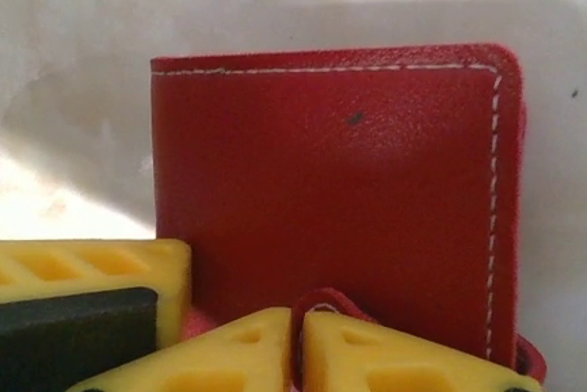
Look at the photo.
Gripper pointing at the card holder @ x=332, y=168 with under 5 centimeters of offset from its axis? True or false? True
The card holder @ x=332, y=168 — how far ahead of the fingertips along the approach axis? 0.4 inches
